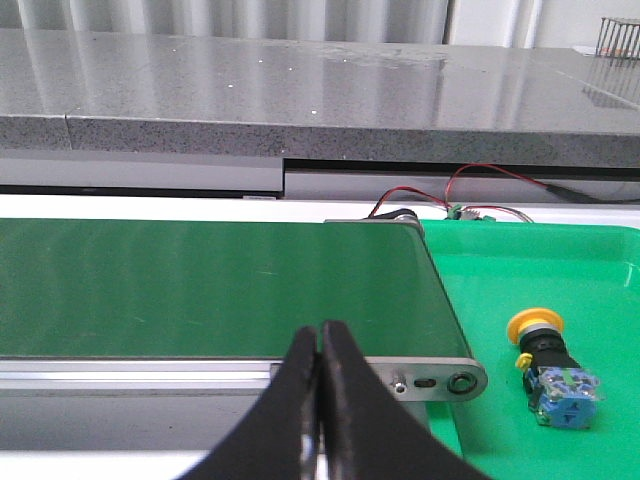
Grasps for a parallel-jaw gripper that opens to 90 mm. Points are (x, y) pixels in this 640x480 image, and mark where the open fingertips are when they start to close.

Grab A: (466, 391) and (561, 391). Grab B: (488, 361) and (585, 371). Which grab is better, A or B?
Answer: B

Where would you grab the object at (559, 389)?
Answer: [[470, 330], [596, 353]]

